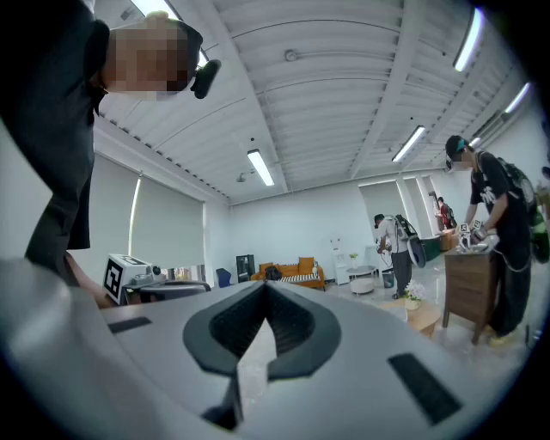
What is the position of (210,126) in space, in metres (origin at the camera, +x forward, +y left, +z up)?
(1.568, 0.862, 1.342)

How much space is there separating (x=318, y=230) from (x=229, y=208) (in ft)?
9.51

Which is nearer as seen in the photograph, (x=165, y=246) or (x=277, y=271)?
(x=165, y=246)

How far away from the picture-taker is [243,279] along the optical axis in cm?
329.9

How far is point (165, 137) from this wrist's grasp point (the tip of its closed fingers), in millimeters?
2516

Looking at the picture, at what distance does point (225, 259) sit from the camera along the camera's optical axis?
3553mm

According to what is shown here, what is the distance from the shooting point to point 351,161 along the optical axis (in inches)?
110.09

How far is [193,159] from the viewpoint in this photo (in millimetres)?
2155

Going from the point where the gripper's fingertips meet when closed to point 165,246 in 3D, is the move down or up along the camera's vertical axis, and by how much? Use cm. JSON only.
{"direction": "down", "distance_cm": 46.1}

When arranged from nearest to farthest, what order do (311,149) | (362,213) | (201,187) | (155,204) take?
1. (155,204)
2. (311,149)
3. (201,187)
4. (362,213)

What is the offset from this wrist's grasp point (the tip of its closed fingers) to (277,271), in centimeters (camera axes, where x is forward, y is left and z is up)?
(288.5, -19.8, -124.0)

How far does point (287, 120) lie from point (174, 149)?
195.2 centimetres

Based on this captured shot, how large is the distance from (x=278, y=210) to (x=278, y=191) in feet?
1.93

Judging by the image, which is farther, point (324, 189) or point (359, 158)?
point (324, 189)

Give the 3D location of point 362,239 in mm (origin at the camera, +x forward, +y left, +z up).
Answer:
(3077, -2540, -571)

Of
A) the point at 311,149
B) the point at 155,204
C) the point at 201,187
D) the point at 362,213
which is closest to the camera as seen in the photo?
the point at 155,204

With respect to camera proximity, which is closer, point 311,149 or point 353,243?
point 311,149

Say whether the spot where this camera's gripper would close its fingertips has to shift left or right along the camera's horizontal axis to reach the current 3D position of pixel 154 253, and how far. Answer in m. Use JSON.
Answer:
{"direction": "left", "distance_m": 1.963}

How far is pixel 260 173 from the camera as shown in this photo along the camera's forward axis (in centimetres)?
236.6

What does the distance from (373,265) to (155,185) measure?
5.18 metres

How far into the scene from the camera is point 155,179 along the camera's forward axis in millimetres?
1896

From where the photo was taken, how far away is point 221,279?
2520mm

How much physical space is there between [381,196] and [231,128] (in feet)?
14.17

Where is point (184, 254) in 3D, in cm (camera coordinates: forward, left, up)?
(240.1, 178.7, -76.7)

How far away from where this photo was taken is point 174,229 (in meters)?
2.26

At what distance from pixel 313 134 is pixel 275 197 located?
7.288 ft

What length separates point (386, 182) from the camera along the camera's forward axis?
3.24 m
